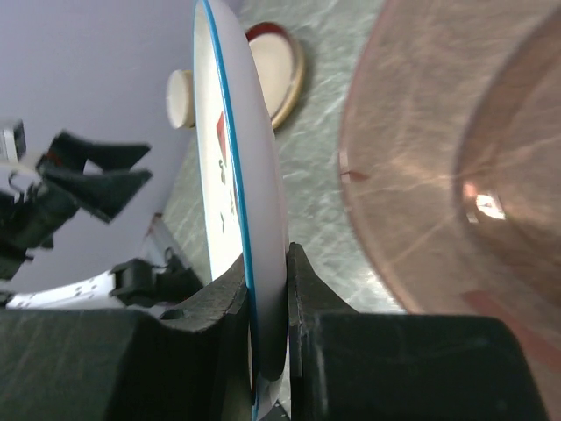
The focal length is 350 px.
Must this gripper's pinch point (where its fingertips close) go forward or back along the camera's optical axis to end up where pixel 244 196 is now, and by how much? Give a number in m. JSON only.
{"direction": "back", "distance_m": 0.054}

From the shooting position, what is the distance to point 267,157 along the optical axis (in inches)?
3.91

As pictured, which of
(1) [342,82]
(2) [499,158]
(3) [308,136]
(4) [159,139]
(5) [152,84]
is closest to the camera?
(2) [499,158]

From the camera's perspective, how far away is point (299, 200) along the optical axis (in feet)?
1.817

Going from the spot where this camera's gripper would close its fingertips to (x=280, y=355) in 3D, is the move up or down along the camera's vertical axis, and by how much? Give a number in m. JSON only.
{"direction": "down", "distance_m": 0.024}

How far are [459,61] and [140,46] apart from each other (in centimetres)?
70.0

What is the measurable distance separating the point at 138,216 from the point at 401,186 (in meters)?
0.766

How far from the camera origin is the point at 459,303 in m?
0.348

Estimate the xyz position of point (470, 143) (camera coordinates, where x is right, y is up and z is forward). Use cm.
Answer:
(19.9, 7.1, 37.1)

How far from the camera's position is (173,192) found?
0.923m

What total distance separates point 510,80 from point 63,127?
848 millimetres

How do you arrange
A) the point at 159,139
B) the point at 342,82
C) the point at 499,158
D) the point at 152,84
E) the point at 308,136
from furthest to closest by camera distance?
the point at 159,139 → the point at 152,84 → the point at 308,136 → the point at 342,82 → the point at 499,158

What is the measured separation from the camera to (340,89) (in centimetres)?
53.3

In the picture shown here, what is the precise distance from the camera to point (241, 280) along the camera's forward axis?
0.101 m

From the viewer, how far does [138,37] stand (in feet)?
2.570

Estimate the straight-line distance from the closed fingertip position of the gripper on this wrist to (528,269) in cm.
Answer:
28.0

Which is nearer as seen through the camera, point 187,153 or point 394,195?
point 394,195

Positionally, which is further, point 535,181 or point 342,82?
point 342,82

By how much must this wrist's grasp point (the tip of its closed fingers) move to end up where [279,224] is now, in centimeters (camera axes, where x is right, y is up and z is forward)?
(0.3, 1.4, -5.0)

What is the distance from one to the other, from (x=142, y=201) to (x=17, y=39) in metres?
0.434

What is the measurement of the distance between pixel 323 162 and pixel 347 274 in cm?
17.5

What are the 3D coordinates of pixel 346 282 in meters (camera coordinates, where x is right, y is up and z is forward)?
(0.079, -0.098, 0.456)

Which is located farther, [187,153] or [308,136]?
[187,153]

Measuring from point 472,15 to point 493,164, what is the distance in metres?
0.186

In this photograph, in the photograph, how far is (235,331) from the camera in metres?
0.074

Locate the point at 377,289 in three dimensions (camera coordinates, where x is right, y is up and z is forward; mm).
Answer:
(110, -99, 420)

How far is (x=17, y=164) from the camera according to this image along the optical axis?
40.4 centimetres
